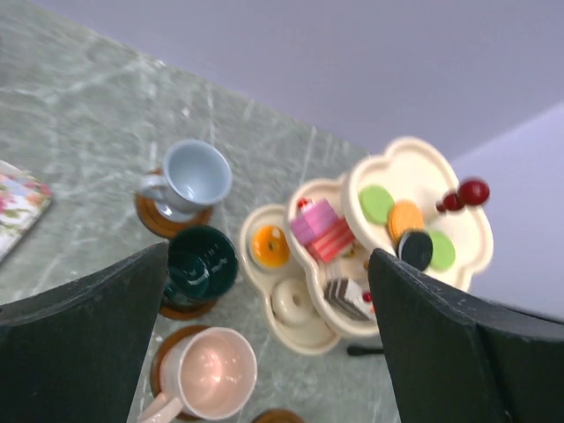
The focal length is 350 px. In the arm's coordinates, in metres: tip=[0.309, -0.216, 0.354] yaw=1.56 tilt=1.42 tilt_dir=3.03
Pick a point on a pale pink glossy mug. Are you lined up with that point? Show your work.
Pale pink glossy mug: pixel (208, 370)
Spot straight below the gripper: (109, 342)
Offset right in the image ~ 0.109 m
Offset up in the image ~ -0.024 m
Image right, in the arm's axes = (cos(yaw), sin(yaw)) = (cos(1.56), sin(1.56)) = (0.011, 1.000)
Image up, in the arm's axes = (-sin(yaw), cos(yaw)) = (-1.000, 0.011)
Move = offset right * image right + offset up * image up = 0.109 * (0.011, 1.000) + (-0.024) * (-1.000, 0.011) = (0.025, 0.109) m
Target = tip + move = (0.309, -0.216) + (0.025, 0.109) = (0.334, -0.107) m
Distance to move = sqrt(0.025**2 + 0.109**2) = 0.112 m
Lined up (within 0.02 m)? 0.112 >= 0.02, so no
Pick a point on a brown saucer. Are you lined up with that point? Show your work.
Brown saucer: pixel (153, 220)
Spot straight below the gripper: (109, 342)
Offset right in the image ~ 0.016 m
Offset up in the image ~ 0.157 m
Image right, in the arm's axes = (cos(yaw), sin(yaw)) = (cos(1.56), sin(1.56)) = (0.011, 1.000)
Image up, in the arm's axes = (-sin(yaw), cos(yaw)) = (-1.000, 0.011)
Move = offset right * image right + offset up * image up = 0.016 * (0.011, 1.000) + 0.157 * (-1.000, 0.011) = (-0.157, 0.018) m
Target = tip + move = (0.309, -0.216) + (-0.157, 0.018) = (0.152, -0.198) m
Distance to move = sqrt((-0.157)**2 + 0.018**2) = 0.158 m
Lined up (within 0.02 m)? 0.158 >= 0.02, so no
